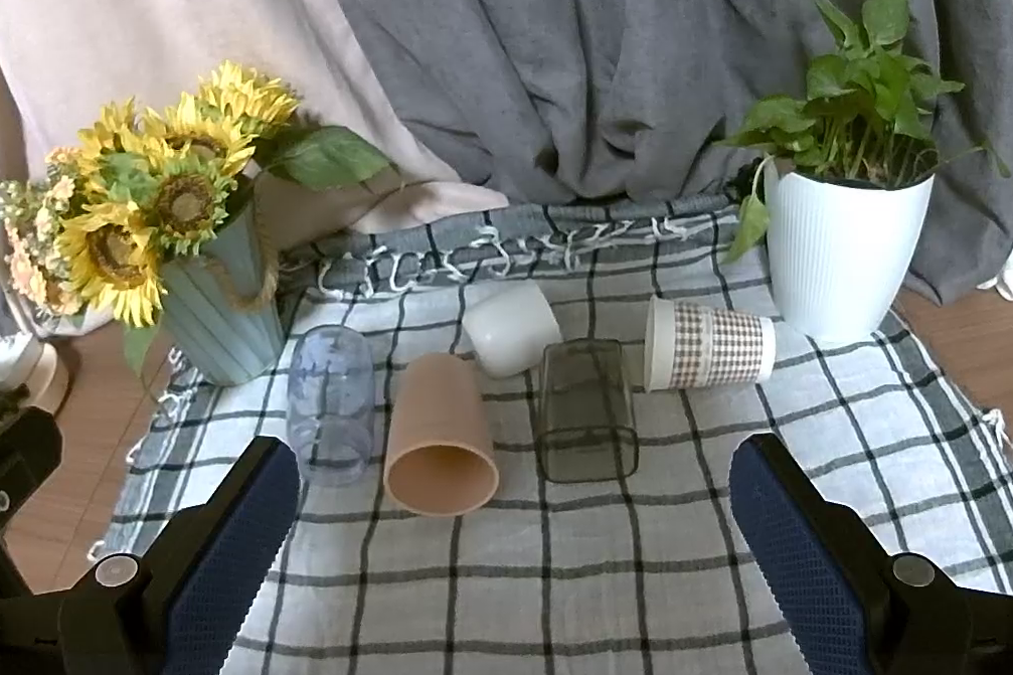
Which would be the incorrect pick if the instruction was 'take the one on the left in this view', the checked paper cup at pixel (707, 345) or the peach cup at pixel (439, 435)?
the checked paper cup
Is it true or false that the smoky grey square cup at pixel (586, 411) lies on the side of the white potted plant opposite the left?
false
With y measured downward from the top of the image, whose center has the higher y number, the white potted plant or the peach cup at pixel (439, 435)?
the peach cup
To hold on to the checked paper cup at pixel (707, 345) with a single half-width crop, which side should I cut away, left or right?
left
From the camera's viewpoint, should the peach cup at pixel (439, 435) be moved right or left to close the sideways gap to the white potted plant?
right
